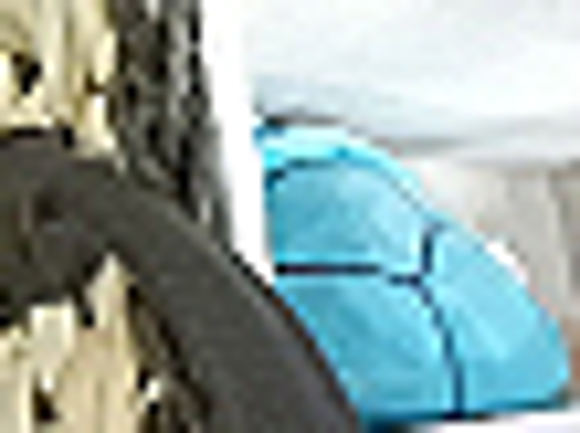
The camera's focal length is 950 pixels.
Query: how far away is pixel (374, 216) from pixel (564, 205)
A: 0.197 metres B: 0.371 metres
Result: A
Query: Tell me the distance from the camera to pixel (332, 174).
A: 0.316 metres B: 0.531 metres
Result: A
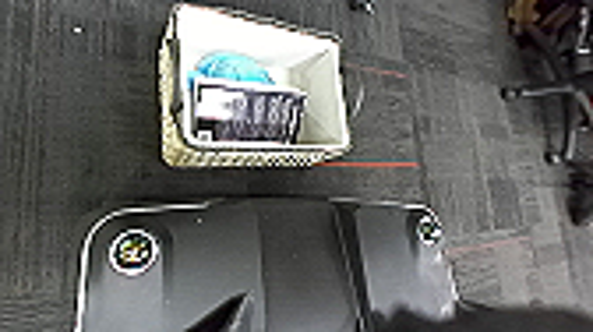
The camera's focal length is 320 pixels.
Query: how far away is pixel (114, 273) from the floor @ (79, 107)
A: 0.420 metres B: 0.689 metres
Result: A
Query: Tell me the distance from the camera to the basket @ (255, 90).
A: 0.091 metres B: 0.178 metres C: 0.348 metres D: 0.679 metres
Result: D
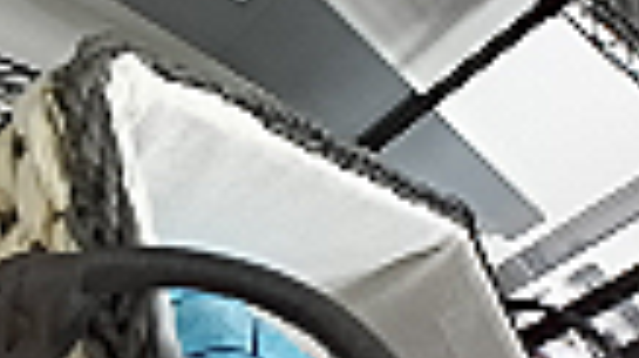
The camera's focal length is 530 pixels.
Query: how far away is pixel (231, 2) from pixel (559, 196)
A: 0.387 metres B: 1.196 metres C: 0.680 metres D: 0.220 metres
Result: B
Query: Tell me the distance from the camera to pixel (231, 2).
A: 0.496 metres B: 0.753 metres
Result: A
